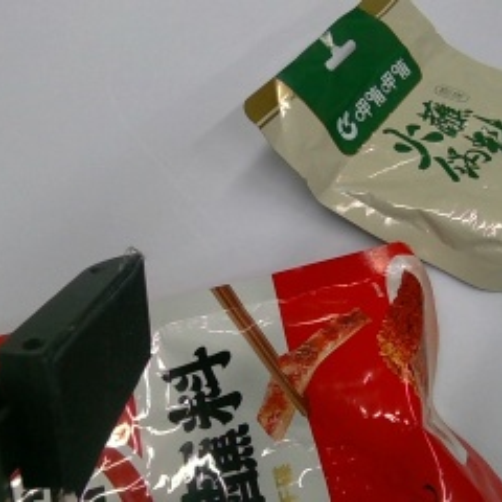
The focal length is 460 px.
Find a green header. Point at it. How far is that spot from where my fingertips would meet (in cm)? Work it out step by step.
Where the fingertips would meet: at (319, 281), depth ≈ 11.4 cm
Green header: at (344, 80), depth ≈ 20.9 cm
Forward = object depth - fingertip depth = 20.9 - 11.4 = 9.5 cm
Right of the fingertips ≈ 2.0 cm
Down from the fingertips ≈ -8.6 cm
Distance = √(forward² + right² + down²) = √(9.5² + 2.0² + (-8.6)²) = 13.0 cm
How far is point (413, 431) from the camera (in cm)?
13.6
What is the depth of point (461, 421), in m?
0.16
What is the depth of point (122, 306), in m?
0.09
